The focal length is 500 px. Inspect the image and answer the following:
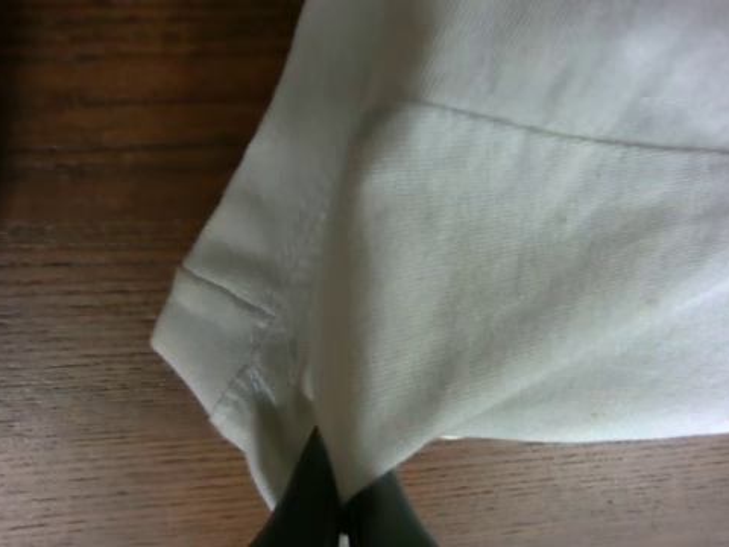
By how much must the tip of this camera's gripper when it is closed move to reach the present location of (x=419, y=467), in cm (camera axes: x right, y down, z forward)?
(1.7, 1.4, 2.6)

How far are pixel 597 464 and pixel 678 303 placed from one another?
0.05 m

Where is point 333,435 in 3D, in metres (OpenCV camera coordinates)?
(-0.005, 0.028, 0.085)

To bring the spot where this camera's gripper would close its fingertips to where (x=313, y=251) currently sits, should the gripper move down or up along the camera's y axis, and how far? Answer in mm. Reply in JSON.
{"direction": "up", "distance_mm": 38}

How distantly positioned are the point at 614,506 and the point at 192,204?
13.4 cm

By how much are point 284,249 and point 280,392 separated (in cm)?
3.1

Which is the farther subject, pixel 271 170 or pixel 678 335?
pixel 678 335

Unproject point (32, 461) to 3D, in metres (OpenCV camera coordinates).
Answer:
(-0.073, 0.041, 0.105)

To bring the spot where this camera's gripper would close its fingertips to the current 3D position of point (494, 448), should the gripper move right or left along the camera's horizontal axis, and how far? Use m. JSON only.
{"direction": "right", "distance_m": 0.036}

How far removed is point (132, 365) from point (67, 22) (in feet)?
0.21

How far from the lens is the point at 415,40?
3.63 inches

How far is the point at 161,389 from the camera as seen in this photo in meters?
0.10

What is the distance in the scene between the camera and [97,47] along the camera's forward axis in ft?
0.27

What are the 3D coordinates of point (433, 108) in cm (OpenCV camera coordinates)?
(1.3, -3.2, 9.7)

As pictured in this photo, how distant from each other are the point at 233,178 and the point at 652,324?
0.335 ft

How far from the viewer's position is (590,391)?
0.403ft

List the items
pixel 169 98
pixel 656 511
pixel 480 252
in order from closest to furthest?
pixel 169 98
pixel 480 252
pixel 656 511

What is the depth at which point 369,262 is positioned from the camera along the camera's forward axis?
0.10 m

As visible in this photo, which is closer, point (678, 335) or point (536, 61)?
point (536, 61)

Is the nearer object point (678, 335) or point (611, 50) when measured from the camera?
point (611, 50)

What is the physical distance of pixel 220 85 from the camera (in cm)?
8.8

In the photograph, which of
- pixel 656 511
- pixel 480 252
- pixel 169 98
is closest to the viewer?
pixel 169 98

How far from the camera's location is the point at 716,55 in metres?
0.10

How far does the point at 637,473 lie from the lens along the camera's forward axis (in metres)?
0.13

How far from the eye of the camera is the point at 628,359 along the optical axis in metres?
0.12

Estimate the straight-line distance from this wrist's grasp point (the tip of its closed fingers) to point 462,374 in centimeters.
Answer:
3.4

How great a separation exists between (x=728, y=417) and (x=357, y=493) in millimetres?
117
